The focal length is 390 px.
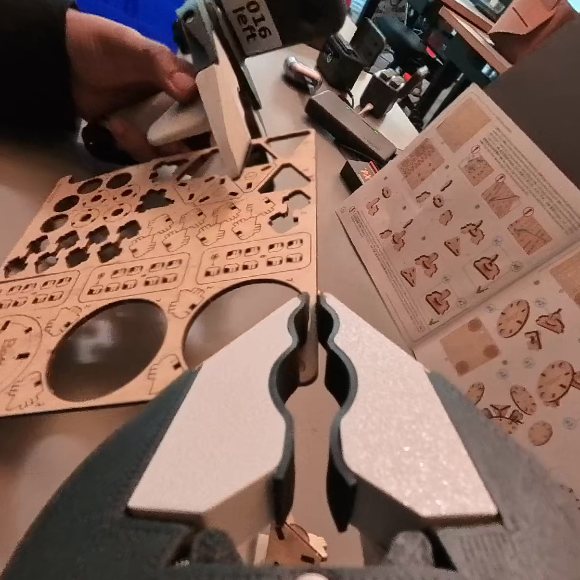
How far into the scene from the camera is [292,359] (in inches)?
4.04

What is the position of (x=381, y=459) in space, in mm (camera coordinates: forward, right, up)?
(69, 17, -32)

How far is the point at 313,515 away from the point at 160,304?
0.147 metres

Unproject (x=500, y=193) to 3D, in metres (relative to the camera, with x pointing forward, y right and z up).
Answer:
(0.317, 0.173, 0.076)

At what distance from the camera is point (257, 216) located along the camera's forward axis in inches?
7.80

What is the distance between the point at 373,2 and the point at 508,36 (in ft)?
4.517

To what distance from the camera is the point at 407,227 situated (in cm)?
37.2

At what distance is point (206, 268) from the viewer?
18.0 centimetres

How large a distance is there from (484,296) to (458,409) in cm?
25.9

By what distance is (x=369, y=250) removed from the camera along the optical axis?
15.48 inches

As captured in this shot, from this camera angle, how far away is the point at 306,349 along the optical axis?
0.130 m

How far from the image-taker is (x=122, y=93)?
0.282m

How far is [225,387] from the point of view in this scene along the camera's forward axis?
8.9 centimetres

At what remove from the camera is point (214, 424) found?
0.257 feet

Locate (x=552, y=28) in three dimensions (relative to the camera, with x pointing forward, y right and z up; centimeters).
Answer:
(178.3, 116.5, 113.4)
